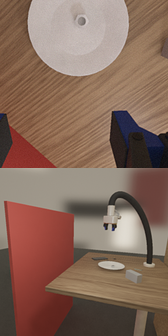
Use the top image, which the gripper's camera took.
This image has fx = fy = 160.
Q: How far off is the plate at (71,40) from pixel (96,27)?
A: ~6.0 cm
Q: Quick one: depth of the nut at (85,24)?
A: ~34.1 cm
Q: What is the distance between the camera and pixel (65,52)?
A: ~37.6 cm
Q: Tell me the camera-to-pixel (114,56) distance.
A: ~36.2 cm
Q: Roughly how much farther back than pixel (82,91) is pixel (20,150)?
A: ~27.3 cm
